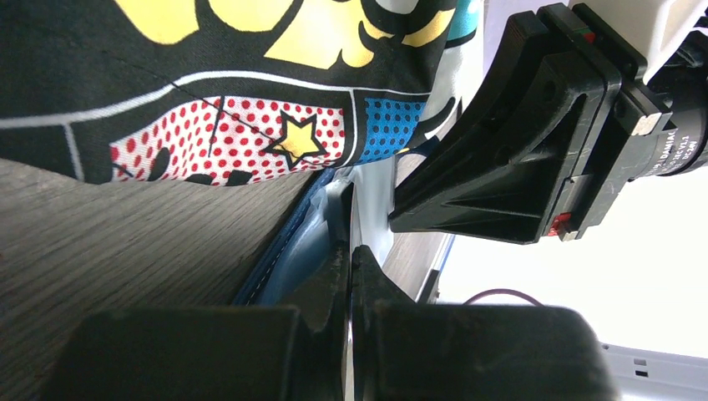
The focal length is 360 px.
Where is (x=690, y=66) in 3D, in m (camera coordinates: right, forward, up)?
(0.139, 0.148, 0.056)

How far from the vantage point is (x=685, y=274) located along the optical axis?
544mm

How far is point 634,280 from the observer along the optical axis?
0.58 meters

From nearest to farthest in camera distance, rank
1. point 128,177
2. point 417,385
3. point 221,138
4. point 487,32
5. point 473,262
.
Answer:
point 417,385, point 128,177, point 221,138, point 487,32, point 473,262

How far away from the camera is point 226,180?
90 mm

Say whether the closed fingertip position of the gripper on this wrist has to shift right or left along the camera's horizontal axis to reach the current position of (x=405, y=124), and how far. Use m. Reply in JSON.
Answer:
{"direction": "right", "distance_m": 0.018}

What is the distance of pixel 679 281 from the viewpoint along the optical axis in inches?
21.70

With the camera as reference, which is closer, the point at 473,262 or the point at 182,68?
the point at 182,68

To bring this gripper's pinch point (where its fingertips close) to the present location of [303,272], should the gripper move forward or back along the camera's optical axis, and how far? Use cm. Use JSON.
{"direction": "back", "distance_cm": 1.8}

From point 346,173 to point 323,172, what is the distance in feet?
0.05

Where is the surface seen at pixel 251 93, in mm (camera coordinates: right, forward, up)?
(-24, 84, 26)

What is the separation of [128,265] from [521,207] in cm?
16.9

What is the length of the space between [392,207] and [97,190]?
0.16m

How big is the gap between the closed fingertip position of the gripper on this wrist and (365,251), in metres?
0.03

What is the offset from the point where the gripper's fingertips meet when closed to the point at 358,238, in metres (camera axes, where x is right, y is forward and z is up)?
(0.005, 0.017, 0.001)

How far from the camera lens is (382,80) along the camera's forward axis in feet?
0.35

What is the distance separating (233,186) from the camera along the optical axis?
97 mm

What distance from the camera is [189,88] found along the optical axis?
0.228 ft

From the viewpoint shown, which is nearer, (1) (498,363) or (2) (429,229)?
(1) (498,363)

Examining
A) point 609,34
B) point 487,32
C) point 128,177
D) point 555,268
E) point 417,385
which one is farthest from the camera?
point 555,268

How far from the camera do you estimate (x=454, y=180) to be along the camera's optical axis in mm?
178

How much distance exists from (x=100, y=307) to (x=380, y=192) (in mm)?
136

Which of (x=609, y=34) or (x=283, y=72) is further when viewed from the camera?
(x=609, y=34)

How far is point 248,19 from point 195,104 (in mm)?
20

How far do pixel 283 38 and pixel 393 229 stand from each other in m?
0.14

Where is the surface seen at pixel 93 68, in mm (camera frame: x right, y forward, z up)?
(-34, 47, 18)

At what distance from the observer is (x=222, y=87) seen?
0.257 feet
